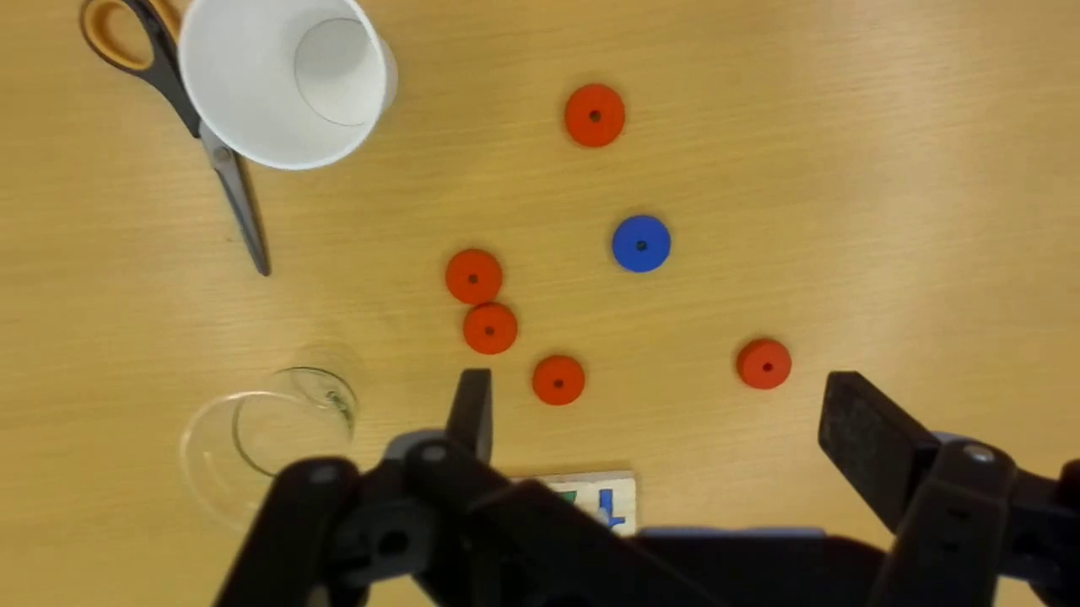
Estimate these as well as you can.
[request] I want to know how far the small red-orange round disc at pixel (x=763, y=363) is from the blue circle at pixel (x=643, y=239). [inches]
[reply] 5.0
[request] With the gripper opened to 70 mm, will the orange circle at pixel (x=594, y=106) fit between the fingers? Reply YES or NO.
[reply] YES
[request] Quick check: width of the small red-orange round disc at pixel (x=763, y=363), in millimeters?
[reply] 38
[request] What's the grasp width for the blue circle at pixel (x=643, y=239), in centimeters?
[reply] 3.8
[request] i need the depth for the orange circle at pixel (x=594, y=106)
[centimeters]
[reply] 37.5
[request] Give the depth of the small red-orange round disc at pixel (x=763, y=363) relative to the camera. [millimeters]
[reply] 436
